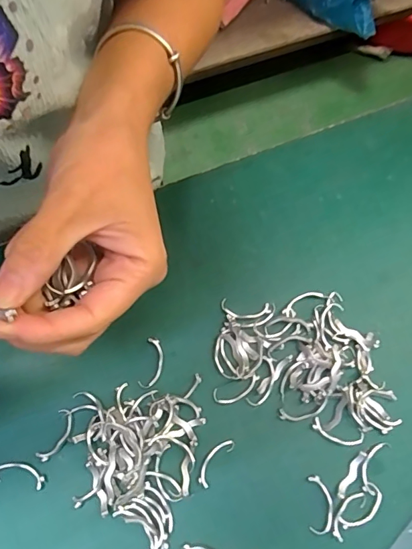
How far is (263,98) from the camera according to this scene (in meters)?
1.253

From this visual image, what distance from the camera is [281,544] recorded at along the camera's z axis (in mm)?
267

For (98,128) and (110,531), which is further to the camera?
(110,531)

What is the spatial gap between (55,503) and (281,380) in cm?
16.2

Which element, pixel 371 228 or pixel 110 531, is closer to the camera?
pixel 110 531

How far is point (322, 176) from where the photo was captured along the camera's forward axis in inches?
13.81

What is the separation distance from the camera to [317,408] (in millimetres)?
290

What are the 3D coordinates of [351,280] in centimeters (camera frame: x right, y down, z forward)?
(10.4, 0.4, 32.2)

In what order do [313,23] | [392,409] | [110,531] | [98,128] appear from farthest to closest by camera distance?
[313,23], [392,409], [110,531], [98,128]

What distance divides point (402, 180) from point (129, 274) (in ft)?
0.833

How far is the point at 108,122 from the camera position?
0.669ft

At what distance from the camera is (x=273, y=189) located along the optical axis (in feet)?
1.128

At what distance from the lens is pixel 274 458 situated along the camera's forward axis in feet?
0.934

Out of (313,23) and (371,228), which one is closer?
(371,228)

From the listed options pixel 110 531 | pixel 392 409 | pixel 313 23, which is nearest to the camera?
pixel 110 531

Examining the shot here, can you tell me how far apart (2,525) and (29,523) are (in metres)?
0.016

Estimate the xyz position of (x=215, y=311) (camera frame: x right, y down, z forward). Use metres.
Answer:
(0.006, 0.026, 0.313)

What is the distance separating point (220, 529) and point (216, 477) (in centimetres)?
2.9

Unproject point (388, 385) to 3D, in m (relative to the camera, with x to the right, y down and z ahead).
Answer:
(0.122, 0.075, 0.299)

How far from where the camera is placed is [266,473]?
0.924ft

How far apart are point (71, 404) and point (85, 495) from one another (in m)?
0.056

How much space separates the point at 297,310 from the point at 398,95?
1178 millimetres

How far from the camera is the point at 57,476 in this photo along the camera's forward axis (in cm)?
27.3
